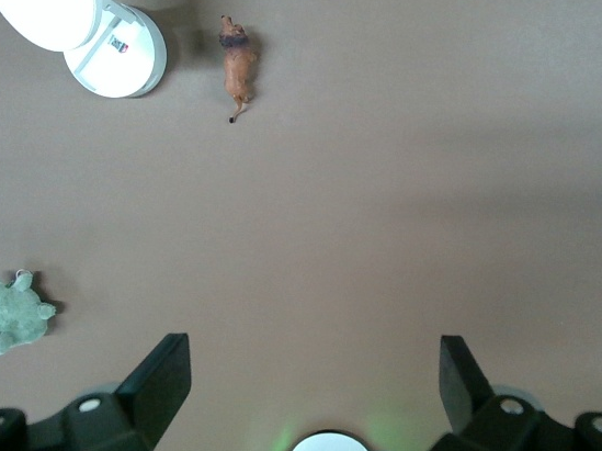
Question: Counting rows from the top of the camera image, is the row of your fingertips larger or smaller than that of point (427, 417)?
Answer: The row number is smaller for the fingertips.

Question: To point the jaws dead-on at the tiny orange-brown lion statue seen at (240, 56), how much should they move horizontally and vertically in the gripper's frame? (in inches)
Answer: Move the gripper 4.5 inches left and 8.1 inches up.

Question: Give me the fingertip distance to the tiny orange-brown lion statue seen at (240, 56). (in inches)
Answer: Something like 17.2 inches.

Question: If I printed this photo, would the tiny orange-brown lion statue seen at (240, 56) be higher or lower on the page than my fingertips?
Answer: In the photo, the tiny orange-brown lion statue seen at (240, 56) appears higher than the fingertips.

